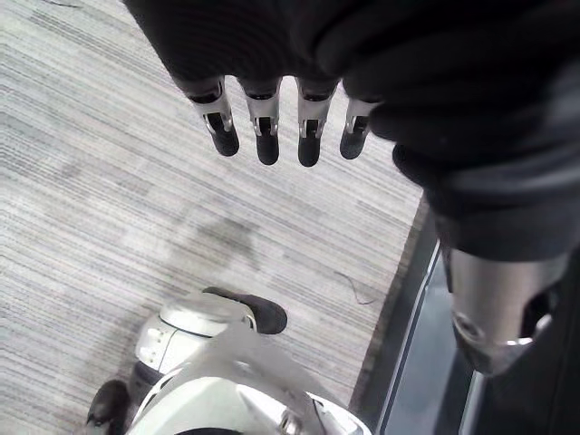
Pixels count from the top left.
> Depth estimate for the wood-grain floor at pixel x=117, y=198, please.
[A] 122 cm [B] 55 cm [C] 82 cm [D] 182 cm
[B] 55 cm
> Calculate the distance from the surface at x=281, y=39 to the wood-grain floor at pixel x=117, y=198.
[A] 179 cm [B] 103 cm [C] 60 cm
[C] 60 cm
> Which is the more distant of the surface at x=462, y=134 and the surface at x=333, y=317?
[A] the surface at x=333, y=317 [B] the surface at x=462, y=134
[A] the surface at x=333, y=317
> Depth of the surface at x=129, y=198 from the viewer?
[A] 6 cm [B] 12 cm [C] 56 cm [D] 26 cm
[C] 56 cm
> From the viewpoint of this shot, is the surface at x=149, y=101 under 25 cm away?
[A] No [B] Yes
[A] No
